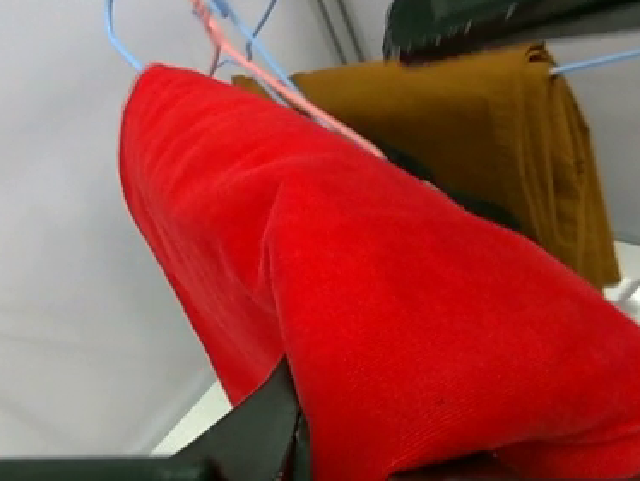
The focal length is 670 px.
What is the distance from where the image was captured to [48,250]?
0.590 meters

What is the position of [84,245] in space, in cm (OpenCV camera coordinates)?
(-21.5, 0.5, 61.4)

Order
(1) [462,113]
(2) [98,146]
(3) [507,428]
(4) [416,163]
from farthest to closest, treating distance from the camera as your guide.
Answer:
(2) [98,146]
(4) [416,163]
(1) [462,113]
(3) [507,428]

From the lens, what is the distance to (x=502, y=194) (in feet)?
1.718

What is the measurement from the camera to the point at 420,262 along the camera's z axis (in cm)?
9.9

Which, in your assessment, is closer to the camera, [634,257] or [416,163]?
[416,163]

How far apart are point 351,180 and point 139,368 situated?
60.6cm

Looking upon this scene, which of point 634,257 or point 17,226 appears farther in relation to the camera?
point 634,257

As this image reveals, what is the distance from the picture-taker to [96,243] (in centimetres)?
62.2

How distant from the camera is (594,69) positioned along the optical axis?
0.605 m

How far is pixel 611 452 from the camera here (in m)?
0.090

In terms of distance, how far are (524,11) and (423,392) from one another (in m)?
0.090

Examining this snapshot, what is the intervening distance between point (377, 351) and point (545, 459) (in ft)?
0.092

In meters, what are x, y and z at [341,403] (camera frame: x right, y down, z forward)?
(0.003, 0.020, 0.082)

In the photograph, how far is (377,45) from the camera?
0.756 metres

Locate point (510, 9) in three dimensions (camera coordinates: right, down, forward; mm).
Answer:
(38, -46, 133)

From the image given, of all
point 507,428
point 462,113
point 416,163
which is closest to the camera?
point 507,428

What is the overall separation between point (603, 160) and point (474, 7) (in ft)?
1.912

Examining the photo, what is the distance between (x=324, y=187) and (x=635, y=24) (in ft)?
0.256

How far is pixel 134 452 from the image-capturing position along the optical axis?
0.692 m

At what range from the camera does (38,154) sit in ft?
1.863

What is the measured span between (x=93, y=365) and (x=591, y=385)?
24.44 inches

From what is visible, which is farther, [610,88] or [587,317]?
[610,88]
